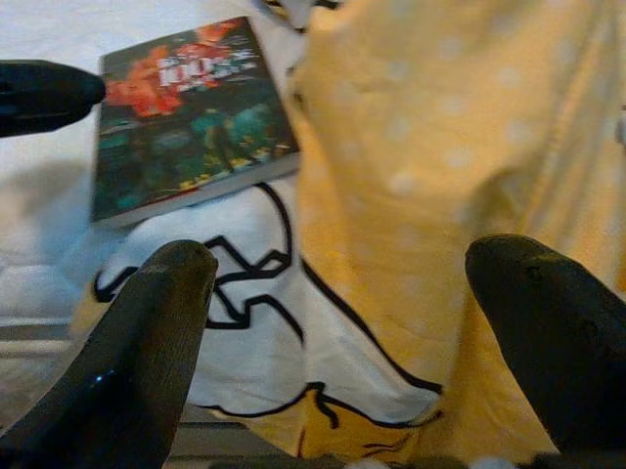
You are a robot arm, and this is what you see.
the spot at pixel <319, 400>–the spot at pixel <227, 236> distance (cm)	12.1
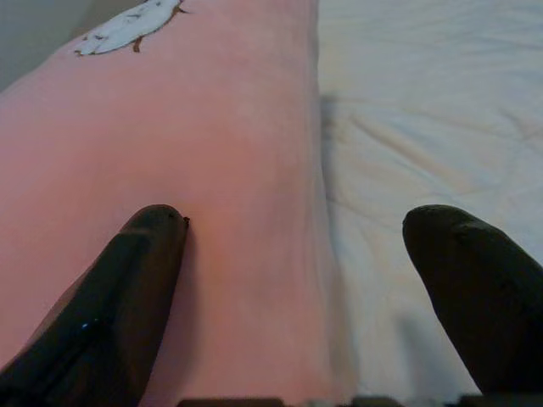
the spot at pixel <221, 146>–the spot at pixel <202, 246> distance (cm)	4.0
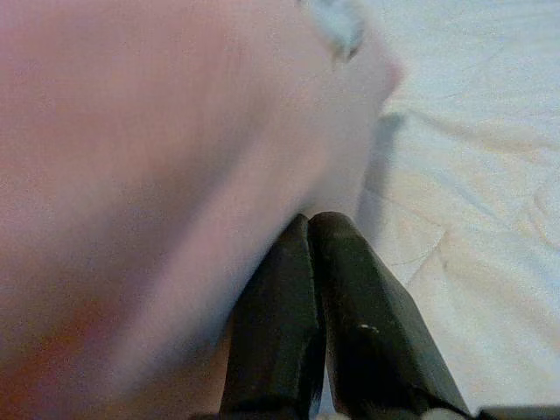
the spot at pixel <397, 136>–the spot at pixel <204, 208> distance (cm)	19.6
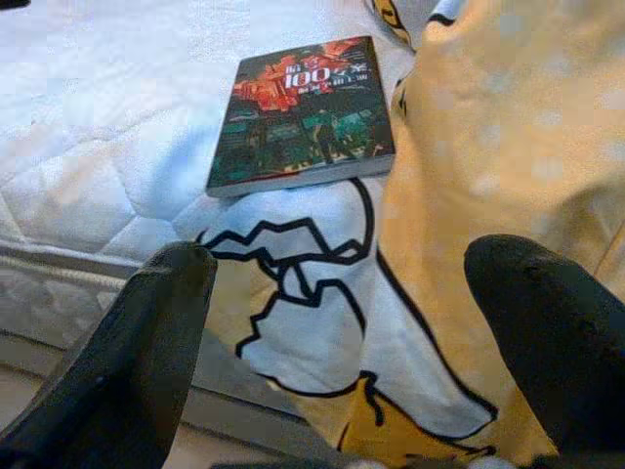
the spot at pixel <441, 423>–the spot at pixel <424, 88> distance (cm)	19.5
